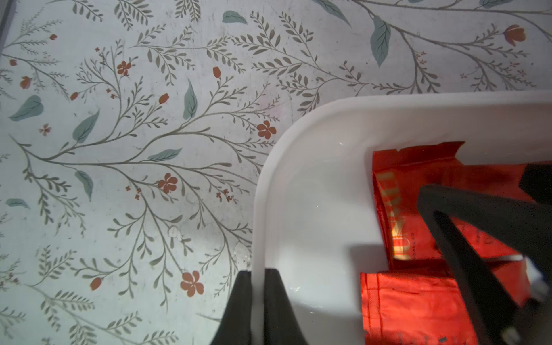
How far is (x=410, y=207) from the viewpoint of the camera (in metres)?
0.12

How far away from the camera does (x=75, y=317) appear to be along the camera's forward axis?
0.16 metres

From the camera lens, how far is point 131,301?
0.15 meters

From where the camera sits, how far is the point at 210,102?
0.534 ft

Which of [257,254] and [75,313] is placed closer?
[257,254]

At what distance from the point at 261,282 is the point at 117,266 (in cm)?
14.7

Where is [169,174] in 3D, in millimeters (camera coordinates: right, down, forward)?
(-81, 3, 160)

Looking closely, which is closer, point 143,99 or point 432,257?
point 432,257

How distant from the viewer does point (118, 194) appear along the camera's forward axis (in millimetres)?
162

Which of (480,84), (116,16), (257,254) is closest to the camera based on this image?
(257,254)

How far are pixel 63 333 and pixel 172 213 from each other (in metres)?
0.13

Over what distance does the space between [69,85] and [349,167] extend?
254mm

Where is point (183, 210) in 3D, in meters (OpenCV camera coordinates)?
(-0.067, 0.030, 0.157)

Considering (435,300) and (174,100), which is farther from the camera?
(174,100)

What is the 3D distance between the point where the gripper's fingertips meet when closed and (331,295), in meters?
0.07

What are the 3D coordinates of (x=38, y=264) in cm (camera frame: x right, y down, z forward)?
(-19.3, 7.4, 16.3)

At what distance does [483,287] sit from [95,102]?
27.9 centimetres

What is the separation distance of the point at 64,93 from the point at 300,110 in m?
0.21

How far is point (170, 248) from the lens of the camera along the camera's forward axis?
0.507 ft

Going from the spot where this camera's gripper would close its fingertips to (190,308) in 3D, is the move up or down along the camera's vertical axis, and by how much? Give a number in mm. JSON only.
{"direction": "down", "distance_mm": 49}

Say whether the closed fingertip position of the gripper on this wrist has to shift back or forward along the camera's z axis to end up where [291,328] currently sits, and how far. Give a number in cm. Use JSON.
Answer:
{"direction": "back", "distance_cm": 3.5}

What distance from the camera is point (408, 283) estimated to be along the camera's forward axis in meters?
0.12

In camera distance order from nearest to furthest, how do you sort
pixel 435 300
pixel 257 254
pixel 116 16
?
pixel 257 254, pixel 435 300, pixel 116 16

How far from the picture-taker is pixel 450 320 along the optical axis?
11.4 cm

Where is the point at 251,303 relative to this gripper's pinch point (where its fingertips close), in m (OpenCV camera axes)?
(-0.005, -0.008, -0.029)

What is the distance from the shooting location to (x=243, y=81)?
16.2cm

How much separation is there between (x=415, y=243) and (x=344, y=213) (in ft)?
0.14
